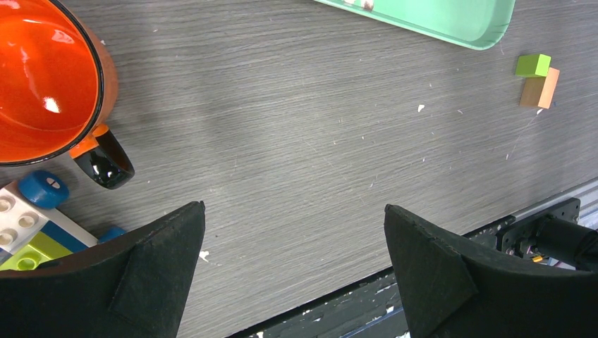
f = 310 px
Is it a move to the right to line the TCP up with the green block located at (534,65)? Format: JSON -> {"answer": true}
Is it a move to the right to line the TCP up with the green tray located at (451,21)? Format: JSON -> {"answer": true}
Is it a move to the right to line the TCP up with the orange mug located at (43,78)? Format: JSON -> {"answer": false}
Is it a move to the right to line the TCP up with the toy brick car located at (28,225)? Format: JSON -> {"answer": false}
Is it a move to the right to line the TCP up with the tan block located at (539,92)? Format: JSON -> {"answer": true}
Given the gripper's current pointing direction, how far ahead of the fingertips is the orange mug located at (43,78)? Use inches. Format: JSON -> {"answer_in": 3.8}
